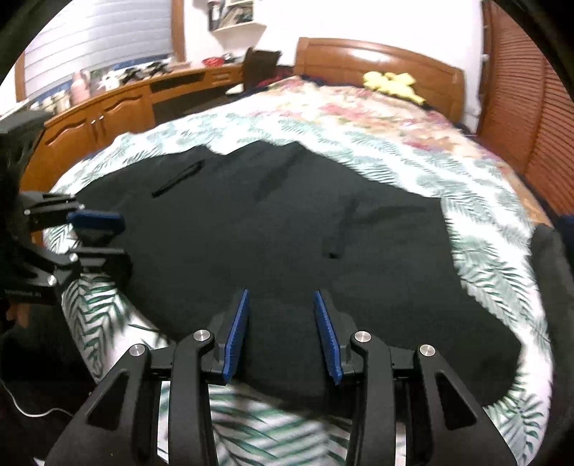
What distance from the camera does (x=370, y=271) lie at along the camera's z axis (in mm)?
153

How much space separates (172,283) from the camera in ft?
0.48

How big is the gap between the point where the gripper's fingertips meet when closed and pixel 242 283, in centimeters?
3.4

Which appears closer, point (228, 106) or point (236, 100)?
point (228, 106)

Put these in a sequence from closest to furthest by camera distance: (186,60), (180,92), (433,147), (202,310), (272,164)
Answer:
(202,310), (272,164), (433,147), (180,92), (186,60)

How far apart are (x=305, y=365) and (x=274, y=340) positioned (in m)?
0.02

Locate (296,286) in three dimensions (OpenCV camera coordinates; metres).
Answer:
(0.010, 0.033, 0.145)

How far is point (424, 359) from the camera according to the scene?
0.190ft

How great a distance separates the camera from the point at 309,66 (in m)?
1.48

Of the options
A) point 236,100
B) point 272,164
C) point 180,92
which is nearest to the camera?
point 272,164

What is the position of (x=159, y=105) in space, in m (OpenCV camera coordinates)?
(-0.804, -0.878, 1.103)

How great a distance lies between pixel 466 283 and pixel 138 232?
1.187 feet

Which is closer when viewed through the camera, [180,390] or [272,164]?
[180,390]

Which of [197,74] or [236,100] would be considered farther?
[197,74]

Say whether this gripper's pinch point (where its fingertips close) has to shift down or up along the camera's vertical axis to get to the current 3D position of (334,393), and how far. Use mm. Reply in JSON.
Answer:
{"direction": "down", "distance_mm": 41}

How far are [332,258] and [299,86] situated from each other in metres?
1.62

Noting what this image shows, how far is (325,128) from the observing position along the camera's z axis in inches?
23.14

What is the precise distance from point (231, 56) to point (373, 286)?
2.55 metres

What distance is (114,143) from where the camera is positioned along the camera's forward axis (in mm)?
541

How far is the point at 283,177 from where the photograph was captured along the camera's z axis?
270 mm

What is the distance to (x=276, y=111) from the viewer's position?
789 millimetres

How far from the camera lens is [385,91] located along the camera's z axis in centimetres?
119.3

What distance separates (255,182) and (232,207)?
0.05 m

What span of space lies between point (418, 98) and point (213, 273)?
175.6 cm

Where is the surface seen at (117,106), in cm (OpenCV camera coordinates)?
(-92.1, -74.1, 82.1)

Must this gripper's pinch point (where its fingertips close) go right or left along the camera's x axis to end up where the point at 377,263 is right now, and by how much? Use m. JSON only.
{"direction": "right", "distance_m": 0.074}

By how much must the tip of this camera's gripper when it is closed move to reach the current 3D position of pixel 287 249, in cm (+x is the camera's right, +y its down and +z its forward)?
(0.4, -2.7, 4.3)
